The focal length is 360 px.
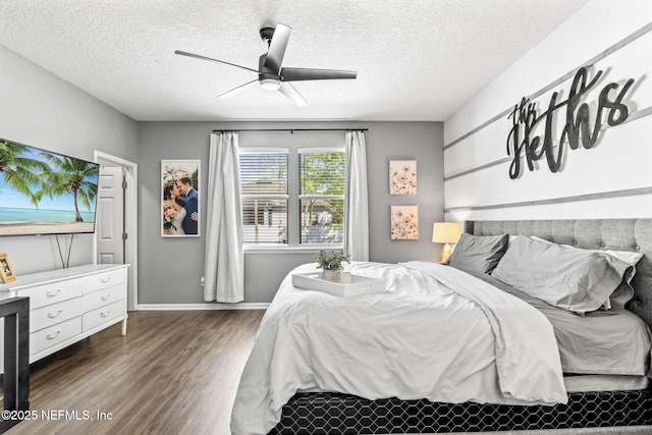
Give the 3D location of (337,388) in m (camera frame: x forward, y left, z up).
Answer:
(1.83, -0.06, -0.87)

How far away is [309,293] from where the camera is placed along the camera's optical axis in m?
2.20

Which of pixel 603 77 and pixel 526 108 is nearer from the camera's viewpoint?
pixel 603 77

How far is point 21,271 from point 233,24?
278 cm

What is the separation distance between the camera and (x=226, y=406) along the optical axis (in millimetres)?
2416

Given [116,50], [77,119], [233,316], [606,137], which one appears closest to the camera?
[606,137]

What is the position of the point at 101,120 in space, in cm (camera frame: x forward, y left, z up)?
(432, 268, 116)

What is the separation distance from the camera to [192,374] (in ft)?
9.64

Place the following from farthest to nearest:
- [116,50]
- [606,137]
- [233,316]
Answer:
[233,316] > [116,50] > [606,137]

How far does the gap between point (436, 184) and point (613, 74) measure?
3.06 m

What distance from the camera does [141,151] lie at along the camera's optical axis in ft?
17.0

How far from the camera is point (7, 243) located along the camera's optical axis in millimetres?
3020

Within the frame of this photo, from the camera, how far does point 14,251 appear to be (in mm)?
3088

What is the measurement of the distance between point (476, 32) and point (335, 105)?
6.65 feet

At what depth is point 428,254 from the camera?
524 cm

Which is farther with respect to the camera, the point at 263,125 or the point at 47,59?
the point at 263,125

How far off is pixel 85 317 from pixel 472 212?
13.7ft

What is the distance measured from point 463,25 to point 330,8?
3.39 ft

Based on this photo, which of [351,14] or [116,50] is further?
[116,50]

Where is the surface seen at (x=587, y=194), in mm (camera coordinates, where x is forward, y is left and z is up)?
(2449, -1770, 159)

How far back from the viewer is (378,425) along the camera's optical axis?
6.08 ft

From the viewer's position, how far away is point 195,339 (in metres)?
3.81

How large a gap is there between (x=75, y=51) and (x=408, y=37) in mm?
2820
